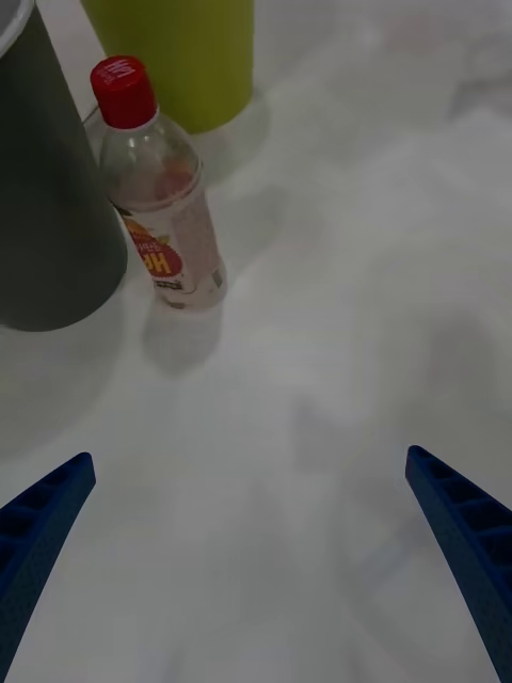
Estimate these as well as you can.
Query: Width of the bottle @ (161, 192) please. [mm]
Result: 63 millimeters
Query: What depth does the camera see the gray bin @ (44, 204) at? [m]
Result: 0.279 meters
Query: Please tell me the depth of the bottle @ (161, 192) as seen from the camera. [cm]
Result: 26.1 centimeters
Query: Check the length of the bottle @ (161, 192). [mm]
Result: 202 millimeters
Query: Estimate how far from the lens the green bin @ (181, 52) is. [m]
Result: 0.402 meters
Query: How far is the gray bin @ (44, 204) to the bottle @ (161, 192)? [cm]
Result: 8.5 centimeters
